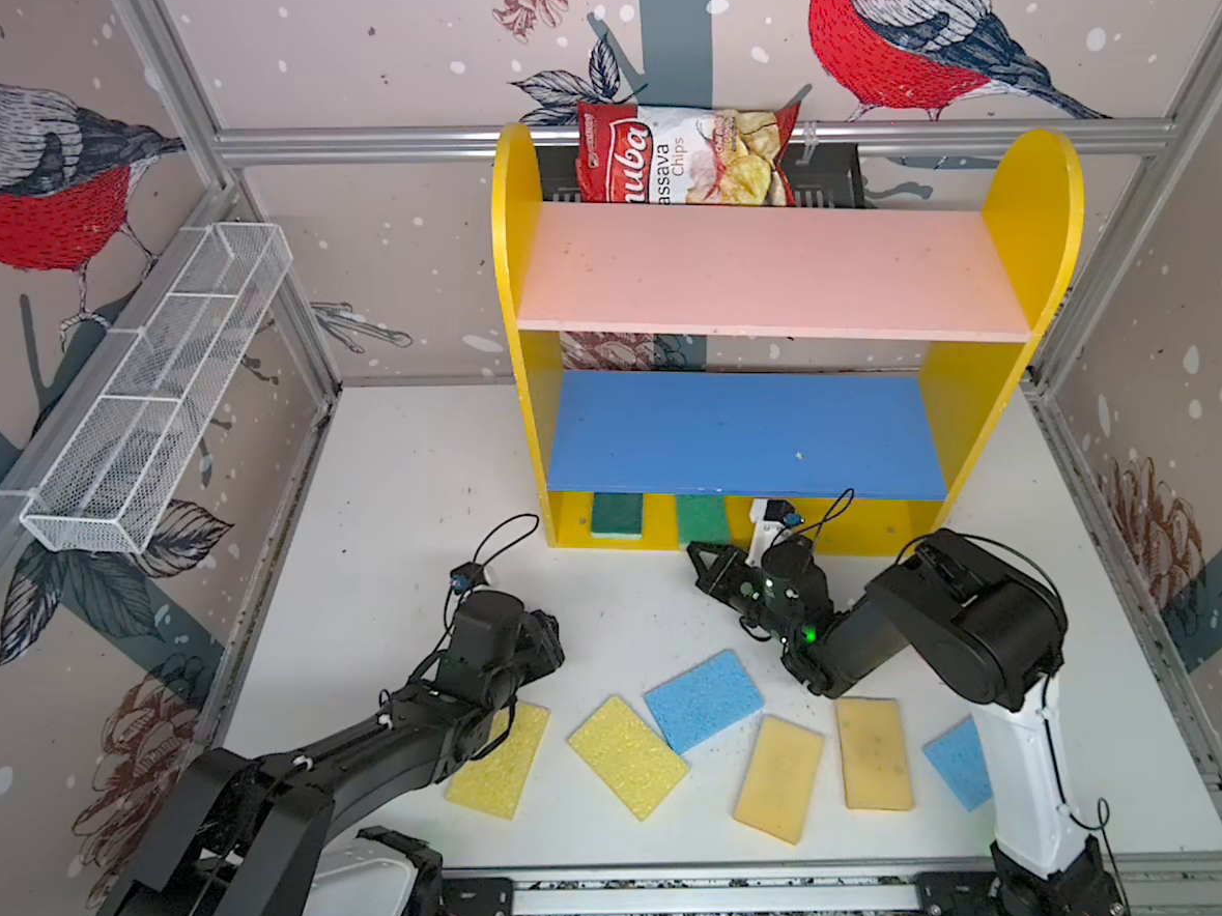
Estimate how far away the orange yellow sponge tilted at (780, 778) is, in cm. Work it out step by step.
Actual span ≈ 11.6 cm
Edge pixels: (766, 832), (793, 724)
Apparent span = √((793 − 766)² + (832 − 724)²) = 111 px
Focal length ≈ 750 px
Depth = focal length × actual span ÷ apparent span = 750 × 11.6 ÷ 111 = 78.4 cm
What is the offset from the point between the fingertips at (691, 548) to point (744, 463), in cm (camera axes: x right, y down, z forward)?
6.3, -11.4, -5.6
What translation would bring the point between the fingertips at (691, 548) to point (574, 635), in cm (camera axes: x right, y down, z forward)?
-15.0, 10.1, -5.8
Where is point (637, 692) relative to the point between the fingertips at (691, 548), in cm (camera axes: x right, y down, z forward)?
-7.0, 15.8, -10.0
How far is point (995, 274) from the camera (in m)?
0.777
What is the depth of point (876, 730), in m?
0.863
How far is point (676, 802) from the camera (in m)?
0.818
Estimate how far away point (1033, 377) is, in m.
1.258
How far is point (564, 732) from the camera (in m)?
0.863
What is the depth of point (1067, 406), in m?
1.252
